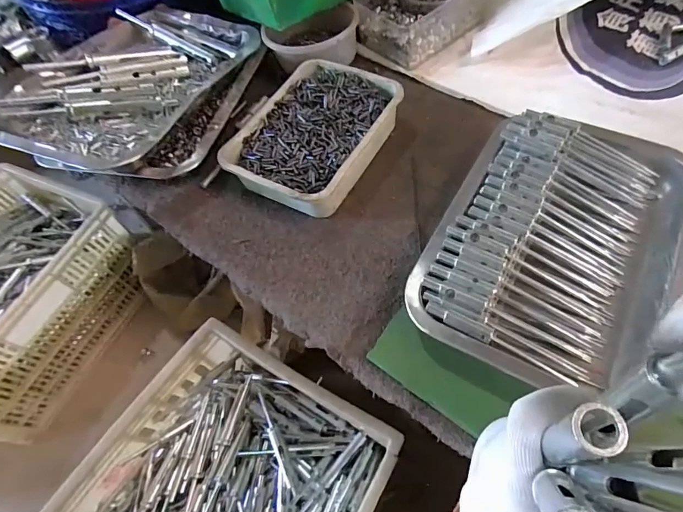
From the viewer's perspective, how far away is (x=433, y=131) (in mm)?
445

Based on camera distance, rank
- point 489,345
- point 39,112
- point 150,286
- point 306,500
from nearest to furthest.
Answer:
1. point 489,345
2. point 39,112
3. point 306,500
4. point 150,286

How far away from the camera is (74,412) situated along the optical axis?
982mm

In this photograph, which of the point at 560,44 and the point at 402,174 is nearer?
the point at 402,174

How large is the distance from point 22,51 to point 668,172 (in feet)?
2.50

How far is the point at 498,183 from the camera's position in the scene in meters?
0.34

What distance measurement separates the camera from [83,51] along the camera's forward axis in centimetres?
49.3

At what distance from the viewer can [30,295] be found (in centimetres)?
80.6

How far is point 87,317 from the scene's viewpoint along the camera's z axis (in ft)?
3.09

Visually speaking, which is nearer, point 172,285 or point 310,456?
point 310,456

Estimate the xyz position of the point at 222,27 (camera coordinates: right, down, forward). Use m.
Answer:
(-0.137, -0.274, 0.520)

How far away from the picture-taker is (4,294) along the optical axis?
0.91m

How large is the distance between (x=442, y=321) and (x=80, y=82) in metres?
0.44

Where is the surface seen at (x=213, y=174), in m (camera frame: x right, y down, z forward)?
(-0.126, -0.083, 0.441)

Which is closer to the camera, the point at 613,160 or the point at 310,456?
the point at 613,160

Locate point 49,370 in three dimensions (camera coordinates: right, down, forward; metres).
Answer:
(-0.563, 0.224, 0.902)

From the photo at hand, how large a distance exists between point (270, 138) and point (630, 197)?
0.34 metres

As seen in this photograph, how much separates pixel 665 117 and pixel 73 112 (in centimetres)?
61.0

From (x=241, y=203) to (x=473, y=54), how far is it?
313 mm

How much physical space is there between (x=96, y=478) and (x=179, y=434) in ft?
0.35

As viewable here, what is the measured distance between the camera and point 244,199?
1.448ft

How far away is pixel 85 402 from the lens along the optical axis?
1.00 m

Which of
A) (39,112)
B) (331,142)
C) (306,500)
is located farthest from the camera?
(306,500)
